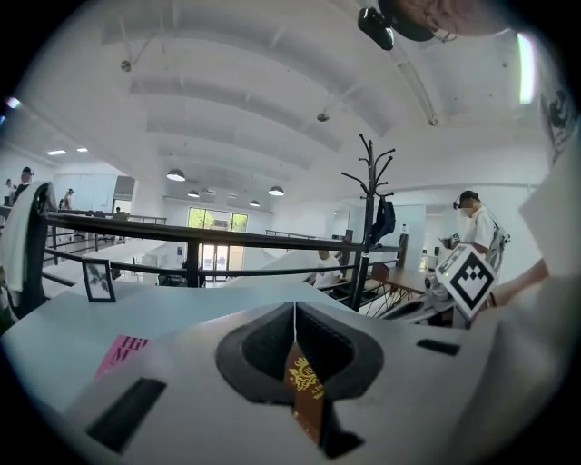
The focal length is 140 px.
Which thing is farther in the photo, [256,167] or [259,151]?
[256,167]

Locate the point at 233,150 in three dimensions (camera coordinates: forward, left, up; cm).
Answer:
(375.2, 190.8, 267.9)

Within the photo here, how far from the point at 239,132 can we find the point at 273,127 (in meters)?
0.994

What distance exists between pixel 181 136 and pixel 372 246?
5202 mm

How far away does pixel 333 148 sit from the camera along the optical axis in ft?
11.711

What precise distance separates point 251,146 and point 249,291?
4408 millimetres

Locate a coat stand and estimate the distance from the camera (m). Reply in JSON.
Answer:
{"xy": [368, 218], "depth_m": 0.754}

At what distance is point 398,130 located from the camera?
7.121ft

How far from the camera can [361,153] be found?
3214mm

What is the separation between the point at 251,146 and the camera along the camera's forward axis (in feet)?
12.040

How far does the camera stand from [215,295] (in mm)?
515

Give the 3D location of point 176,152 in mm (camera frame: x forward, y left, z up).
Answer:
(3333, 3937, 2763)

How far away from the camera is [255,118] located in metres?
2.657

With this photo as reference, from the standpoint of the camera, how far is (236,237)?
2.321 ft

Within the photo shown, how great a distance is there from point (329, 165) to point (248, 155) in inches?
106.71

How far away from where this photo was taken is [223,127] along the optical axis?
9.379 feet

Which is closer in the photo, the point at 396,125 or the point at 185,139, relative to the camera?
the point at 396,125

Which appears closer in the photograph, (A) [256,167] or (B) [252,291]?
(B) [252,291]
